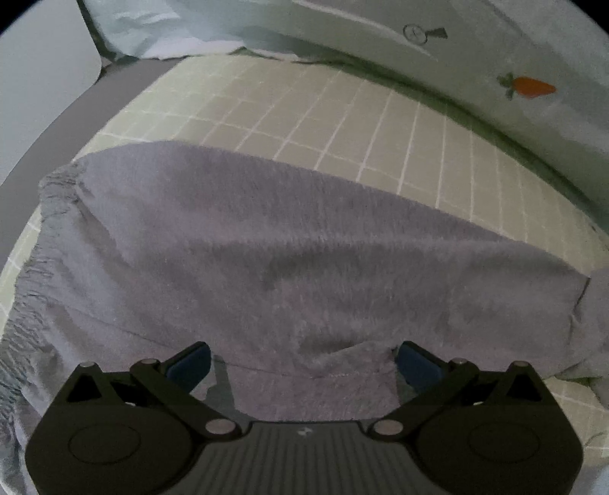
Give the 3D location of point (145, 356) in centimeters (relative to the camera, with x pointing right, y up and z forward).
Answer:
(-11.9, -5.7, 16.4)

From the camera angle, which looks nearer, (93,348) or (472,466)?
(472,466)

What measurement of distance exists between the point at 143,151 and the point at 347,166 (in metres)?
0.20

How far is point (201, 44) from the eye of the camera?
1.052ft

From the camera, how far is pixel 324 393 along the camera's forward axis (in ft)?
0.56

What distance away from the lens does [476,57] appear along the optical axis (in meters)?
0.23

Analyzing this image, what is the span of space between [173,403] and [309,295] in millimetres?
134

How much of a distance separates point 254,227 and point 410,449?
0.19 m

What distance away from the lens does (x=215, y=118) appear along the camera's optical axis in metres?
0.26

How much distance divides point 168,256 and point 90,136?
0.23m

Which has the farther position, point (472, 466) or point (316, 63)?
point (316, 63)

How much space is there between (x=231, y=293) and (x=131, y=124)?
254 millimetres

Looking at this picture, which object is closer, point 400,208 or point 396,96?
point 400,208

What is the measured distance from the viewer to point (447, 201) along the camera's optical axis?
256 mm

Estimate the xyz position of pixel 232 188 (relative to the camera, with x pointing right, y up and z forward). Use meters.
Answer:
(-0.073, 0.070, 0.223)

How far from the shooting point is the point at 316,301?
0.19 metres

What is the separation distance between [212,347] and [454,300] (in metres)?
0.17

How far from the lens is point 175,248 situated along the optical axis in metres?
0.20

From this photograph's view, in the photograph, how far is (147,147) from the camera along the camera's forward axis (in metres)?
0.23

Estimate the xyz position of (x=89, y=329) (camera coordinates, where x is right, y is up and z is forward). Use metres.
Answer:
(-0.175, -0.042, 0.163)

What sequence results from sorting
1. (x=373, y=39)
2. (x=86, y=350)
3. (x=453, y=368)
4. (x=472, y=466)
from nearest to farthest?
(x=472, y=466) → (x=453, y=368) → (x=86, y=350) → (x=373, y=39)

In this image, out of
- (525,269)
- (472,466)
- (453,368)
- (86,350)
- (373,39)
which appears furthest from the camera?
(373,39)

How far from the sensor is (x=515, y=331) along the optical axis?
0.19 meters
